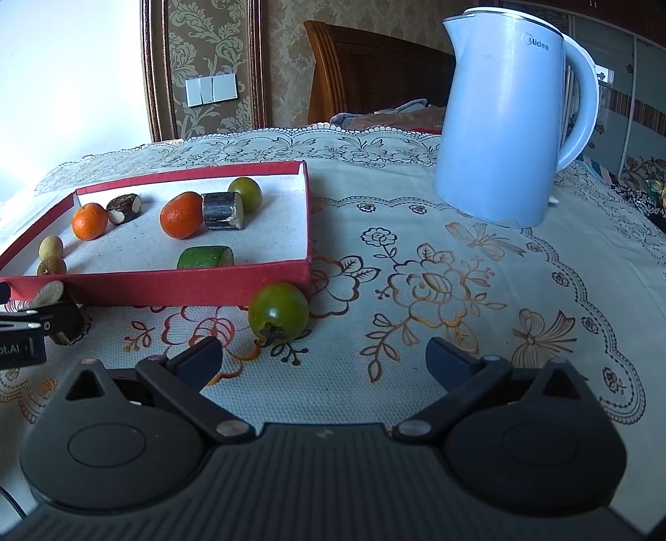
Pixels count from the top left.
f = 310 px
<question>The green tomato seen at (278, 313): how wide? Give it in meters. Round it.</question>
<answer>I'd put it at 0.03 meters.</answer>
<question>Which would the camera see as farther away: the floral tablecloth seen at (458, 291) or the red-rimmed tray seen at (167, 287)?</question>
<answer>The floral tablecloth, it's more distant.</answer>
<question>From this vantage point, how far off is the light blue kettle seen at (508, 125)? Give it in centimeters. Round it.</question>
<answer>24 centimeters from the camera.</answer>
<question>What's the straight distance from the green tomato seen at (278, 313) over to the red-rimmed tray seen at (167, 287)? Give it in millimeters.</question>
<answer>78 millimeters or so.</answer>
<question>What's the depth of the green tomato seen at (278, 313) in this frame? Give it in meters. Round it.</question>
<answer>Close to 0.16 meters.</answer>
